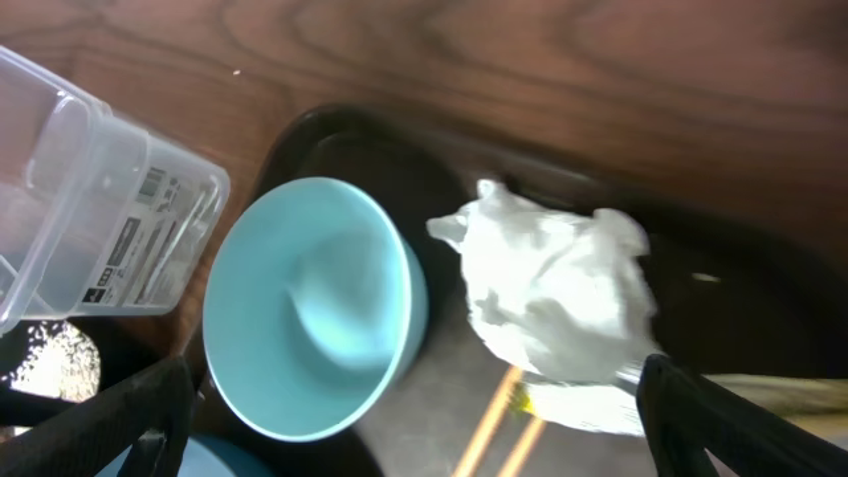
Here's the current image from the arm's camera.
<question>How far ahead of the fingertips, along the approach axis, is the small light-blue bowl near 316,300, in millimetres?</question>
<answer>140 mm.</answer>
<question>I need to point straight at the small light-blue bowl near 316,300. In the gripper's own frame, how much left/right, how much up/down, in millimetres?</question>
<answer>61 mm to the left, 66 mm down.</answer>
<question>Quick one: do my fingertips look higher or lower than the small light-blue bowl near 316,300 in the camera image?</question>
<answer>Lower.</answer>
